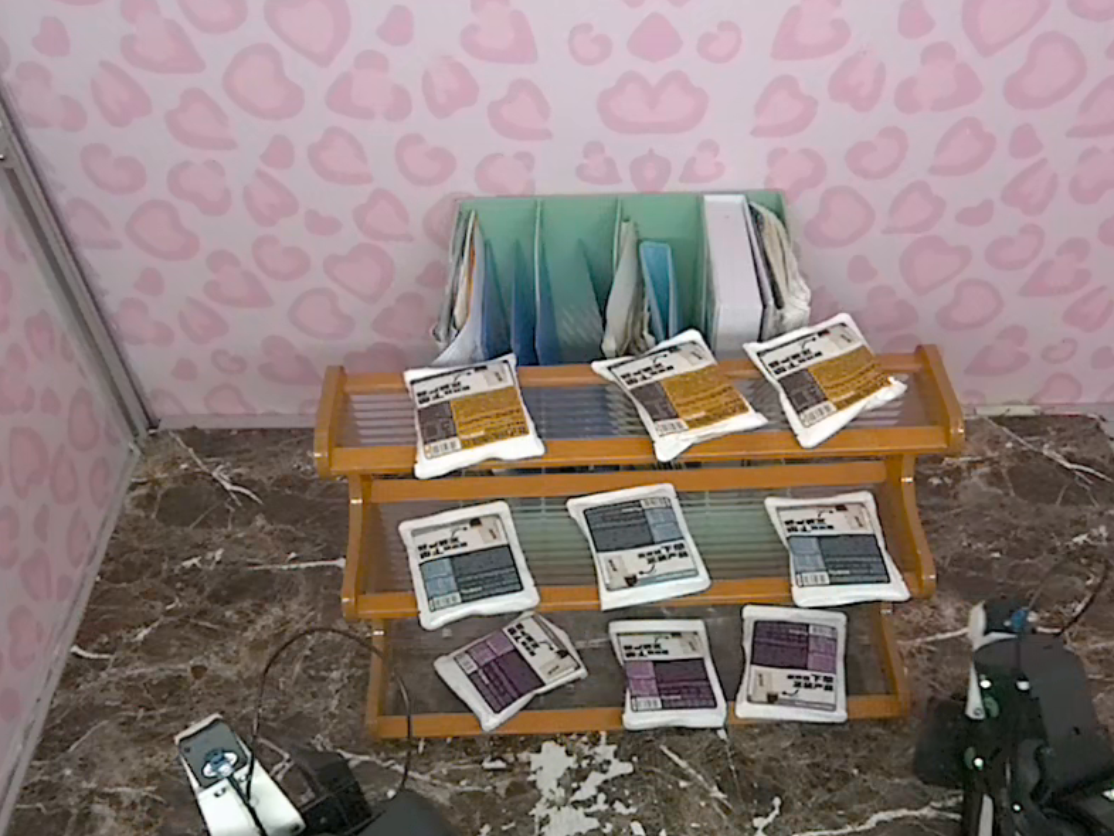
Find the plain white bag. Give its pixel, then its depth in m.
(496, 670), 0.984 m
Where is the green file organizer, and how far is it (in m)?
(550, 278), 1.124 m
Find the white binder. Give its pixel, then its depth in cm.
(734, 299), 96.4 cm
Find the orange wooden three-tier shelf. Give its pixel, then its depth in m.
(668, 540), 0.913 m
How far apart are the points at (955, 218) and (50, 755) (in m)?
1.019
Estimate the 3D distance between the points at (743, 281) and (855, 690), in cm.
39.3
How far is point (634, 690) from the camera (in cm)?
95.5
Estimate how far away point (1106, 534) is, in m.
1.123
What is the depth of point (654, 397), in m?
0.812
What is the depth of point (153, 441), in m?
1.260
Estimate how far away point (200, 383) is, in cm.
123.8
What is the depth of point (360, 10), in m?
0.922
